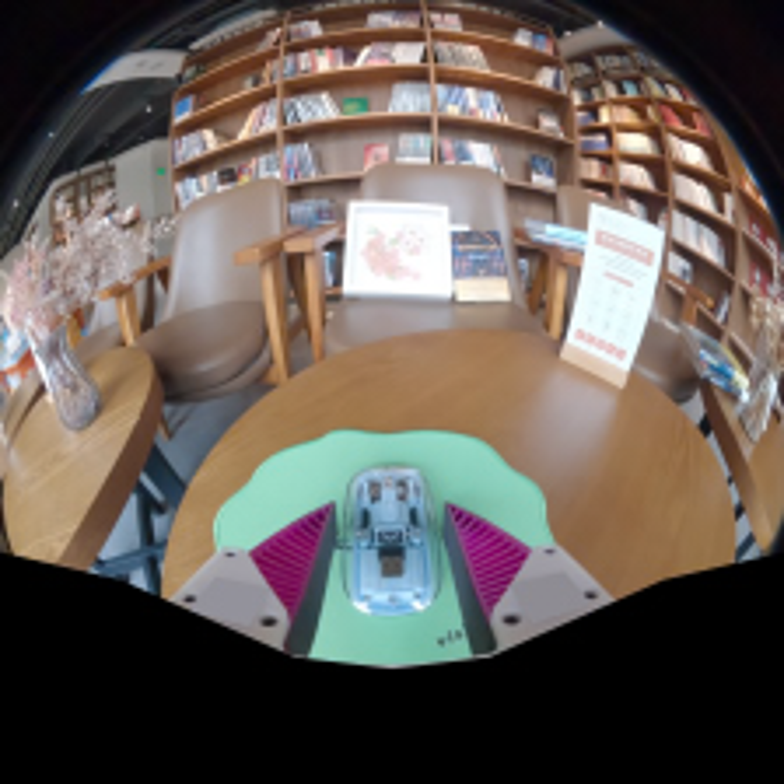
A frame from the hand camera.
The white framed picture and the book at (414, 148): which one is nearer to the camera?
the white framed picture
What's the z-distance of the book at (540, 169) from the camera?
1.352 metres
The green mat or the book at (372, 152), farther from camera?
the book
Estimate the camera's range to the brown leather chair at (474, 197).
0.777 metres
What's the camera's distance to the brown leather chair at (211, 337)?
0.674 metres
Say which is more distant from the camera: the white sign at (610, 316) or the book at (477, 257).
the book
